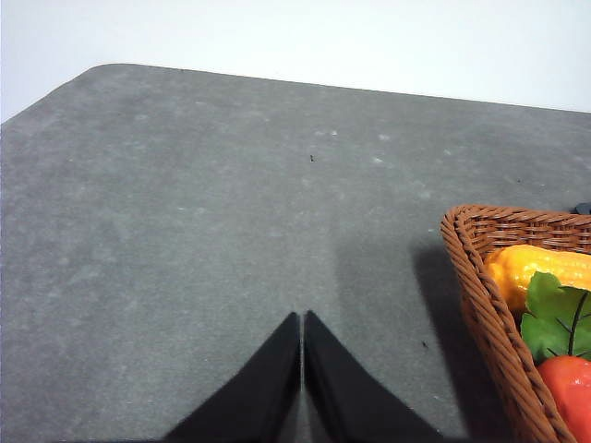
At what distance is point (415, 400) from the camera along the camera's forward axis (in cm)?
24.1

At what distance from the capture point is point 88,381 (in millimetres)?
229

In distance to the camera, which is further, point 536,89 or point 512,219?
point 536,89

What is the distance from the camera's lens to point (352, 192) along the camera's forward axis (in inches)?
16.94

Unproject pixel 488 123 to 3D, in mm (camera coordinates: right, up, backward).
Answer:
(278, 151, -649)

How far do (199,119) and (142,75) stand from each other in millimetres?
200

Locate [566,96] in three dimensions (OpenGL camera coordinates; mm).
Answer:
(453, 218, -738)

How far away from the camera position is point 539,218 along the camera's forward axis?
11.76 inches

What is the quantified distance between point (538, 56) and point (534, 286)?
0.618 metres

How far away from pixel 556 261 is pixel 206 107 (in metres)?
0.469

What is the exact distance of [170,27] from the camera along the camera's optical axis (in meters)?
0.669

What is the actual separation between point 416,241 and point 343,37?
0.441 meters

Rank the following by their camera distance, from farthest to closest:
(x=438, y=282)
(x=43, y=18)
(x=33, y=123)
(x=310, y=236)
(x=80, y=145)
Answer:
(x=43, y=18)
(x=33, y=123)
(x=80, y=145)
(x=310, y=236)
(x=438, y=282)

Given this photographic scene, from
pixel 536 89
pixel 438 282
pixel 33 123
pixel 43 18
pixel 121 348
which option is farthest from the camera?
pixel 536 89

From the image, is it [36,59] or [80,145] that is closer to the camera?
[80,145]

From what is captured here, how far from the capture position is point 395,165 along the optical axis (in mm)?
491

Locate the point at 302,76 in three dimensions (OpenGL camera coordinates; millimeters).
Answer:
(-8, 246, -714)

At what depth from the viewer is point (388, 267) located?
0.337 metres

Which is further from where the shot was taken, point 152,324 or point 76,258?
point 76,258

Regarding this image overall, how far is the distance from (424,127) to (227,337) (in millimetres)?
454

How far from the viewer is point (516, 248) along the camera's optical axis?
0.869 ft

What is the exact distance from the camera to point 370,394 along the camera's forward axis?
8.1 cm

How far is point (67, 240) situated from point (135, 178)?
101mm
